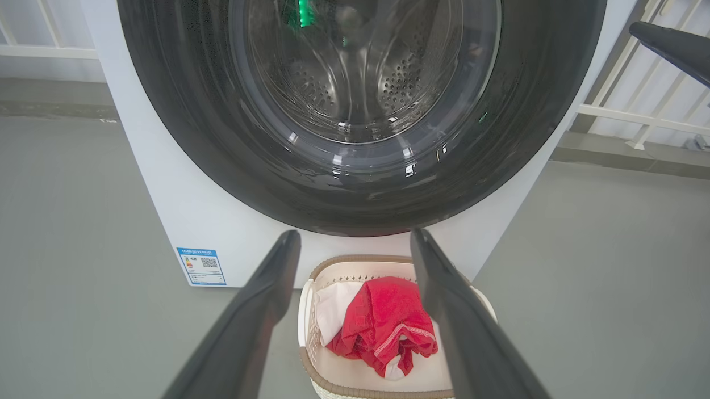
Could you check if the basket seen at 333,385 is closer to the camera than 20 cm?
No.
Which one is closer to the lens, the spot at pixel 333,225 or the spot at pixel 594,334, in this image?
spot at pixel 333,225
Identify whichever of the spot at pixel 369,232 and the spot at pixel 83,93 lies farther from the camera.
spot at pixel 83,93
which is nearer, the spot at pixel 542,35 or the door seen at 355,187
spot at pixel 542,35
Let me know whether the spot at pixel 131,42 is farther from the camera than 50 cm.
No.
